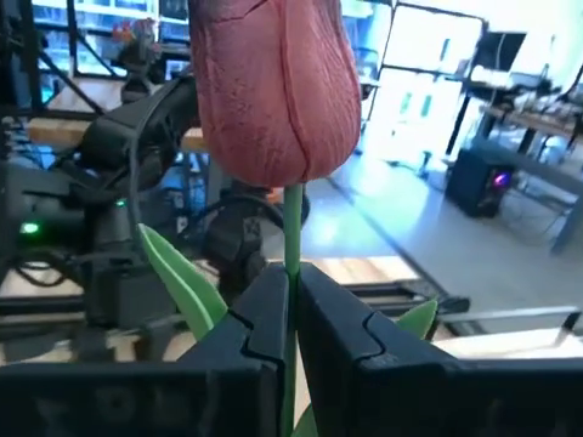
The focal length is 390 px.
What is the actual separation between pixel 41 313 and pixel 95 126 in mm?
346

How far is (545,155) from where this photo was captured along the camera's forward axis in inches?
132.77

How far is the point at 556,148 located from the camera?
3.357m

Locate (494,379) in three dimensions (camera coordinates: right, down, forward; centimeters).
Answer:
(1.8, 1.4, 3.6)

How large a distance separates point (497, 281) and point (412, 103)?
2.811 metres

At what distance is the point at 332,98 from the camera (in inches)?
3.43

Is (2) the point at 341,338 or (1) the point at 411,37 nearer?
(2) the point at 341,338

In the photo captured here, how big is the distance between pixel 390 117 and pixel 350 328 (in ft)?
16.865

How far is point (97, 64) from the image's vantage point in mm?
2115

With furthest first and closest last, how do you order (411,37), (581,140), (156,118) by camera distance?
1. (411,37)
2. (581,140)
3. (156,118)

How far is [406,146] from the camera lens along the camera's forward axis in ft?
15.397

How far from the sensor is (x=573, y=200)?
3.221m

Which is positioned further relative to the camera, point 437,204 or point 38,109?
point 437,204

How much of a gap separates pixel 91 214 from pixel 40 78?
1.417 metres

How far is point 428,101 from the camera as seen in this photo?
4.622 meters

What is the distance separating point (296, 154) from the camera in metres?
0.088

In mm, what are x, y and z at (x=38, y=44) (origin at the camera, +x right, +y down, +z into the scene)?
(-907, -625, 1337)
